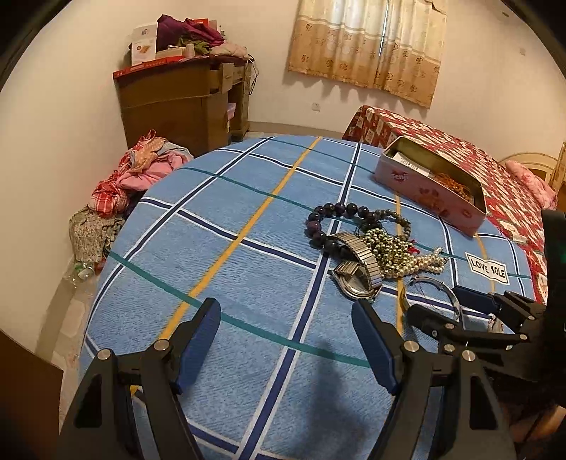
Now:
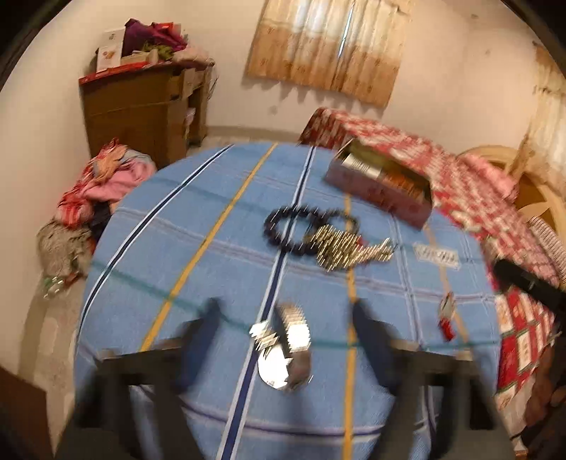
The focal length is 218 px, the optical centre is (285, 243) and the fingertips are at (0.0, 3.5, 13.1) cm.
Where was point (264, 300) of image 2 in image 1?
[302, 308]
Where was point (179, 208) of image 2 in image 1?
[210, 201]
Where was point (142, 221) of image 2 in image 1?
[167, 211]
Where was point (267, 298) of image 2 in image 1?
[305, 306]
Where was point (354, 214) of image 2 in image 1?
[404, 217]
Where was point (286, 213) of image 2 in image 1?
[330, 212]
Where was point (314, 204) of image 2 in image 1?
[362, 204]
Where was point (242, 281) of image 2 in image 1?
[277, 285]
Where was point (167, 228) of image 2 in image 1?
[195, 221]
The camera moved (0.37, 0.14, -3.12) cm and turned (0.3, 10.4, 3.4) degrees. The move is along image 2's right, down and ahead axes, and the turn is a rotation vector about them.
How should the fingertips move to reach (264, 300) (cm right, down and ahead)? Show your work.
Match in image 1: (302, 308)
Lens distortion: small
With the camera's turn undone = (302, 308) rotated by (-0.3, -10.4, -3.4) degrees = (266, 309)
Parallax in y = 309 − 300 = 9 px, too small to triangulate
Depth ≈ 18.8 cm
Right of the camera = (x − centre x) × depth ÷ focal length = (264 − 285) × 18.8 ÷ 218 = -1.8 cm
Down from the camera = (y − centre y) × depth ÷ focal length = (300 − 243) × 18.8 ÷ 218 = 4.9 cm
Offset = (right, down, depth) − fingertips = (-1.8, 4.9, 18.8) − (0.0, 3.5, 13.1) = (-1.8, 1.4, 5.7) cm
Is that point where the fingertips would close? no
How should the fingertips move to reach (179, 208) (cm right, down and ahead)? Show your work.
Match in image 1: (210, 201)
Lens distortion: too large to triangulate
Depth ≈ 24.3 cm
Right of the camera ≈ -13.0 cm
Down from the camera ≈ -4.3 cm
Offset = (right, down, depth) − fingertips = (-13.0, -4.3, 24.3) − (0.0, 3.5, 13.1) = (-13.0, -7.8, 11.2) cm
Is that point where the fingertips would close? no
